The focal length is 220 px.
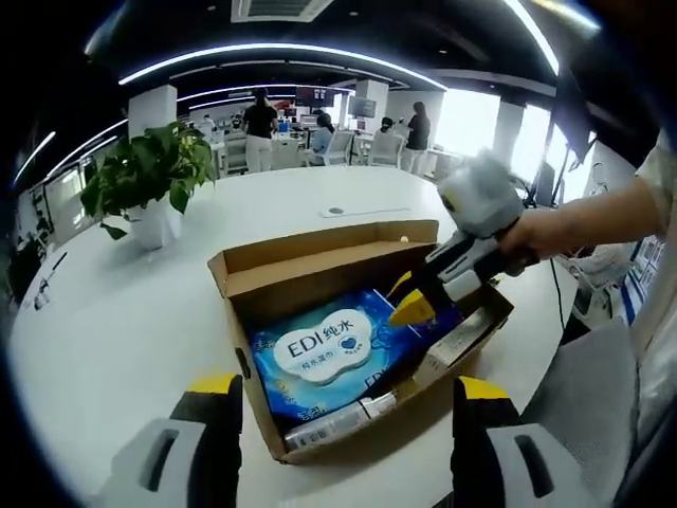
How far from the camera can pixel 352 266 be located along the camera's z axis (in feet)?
0.845

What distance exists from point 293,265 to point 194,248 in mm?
282

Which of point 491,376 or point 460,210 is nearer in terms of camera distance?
point 460,210

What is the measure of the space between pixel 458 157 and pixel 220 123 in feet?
20.015

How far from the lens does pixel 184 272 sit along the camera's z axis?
341mm

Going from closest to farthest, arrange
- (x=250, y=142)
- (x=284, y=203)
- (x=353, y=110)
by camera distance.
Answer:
(x=284, y=203) < (x=250, y=142) < (x=353, y=110)

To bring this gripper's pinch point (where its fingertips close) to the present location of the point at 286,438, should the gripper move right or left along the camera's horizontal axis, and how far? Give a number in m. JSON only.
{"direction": "left", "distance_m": 0.051}

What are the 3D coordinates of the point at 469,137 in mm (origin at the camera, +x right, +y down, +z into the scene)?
(2555, -2946, 3543)

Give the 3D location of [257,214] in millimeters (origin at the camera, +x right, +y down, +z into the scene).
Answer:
(-243, -164, 545)

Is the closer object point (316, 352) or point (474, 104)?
point (316, 352)

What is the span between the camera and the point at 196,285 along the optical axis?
0.321 m

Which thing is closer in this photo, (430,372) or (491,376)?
(430,372)

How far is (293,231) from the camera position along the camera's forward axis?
48.5cm

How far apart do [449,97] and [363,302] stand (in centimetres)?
575.7

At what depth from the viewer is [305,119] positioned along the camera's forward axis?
256.2 centimetres

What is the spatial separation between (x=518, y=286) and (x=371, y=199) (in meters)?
0.514

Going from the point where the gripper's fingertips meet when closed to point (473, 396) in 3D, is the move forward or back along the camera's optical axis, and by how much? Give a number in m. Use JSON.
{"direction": "back", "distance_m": 0.046}

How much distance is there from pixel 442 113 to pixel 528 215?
18.207 feet

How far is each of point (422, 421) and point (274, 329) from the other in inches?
7.70

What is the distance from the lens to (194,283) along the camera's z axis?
0.323 m

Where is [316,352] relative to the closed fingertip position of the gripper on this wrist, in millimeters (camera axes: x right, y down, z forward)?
(-30, 28, 91)

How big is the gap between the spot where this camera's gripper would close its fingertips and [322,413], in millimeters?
92

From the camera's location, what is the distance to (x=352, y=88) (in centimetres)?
445.0

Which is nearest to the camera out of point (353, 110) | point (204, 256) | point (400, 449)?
point (400, 449)

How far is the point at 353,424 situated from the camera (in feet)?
0.547

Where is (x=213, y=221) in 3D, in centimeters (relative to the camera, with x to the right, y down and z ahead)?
(-36.2, -14.5, 50.4)

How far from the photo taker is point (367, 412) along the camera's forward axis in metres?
0.178
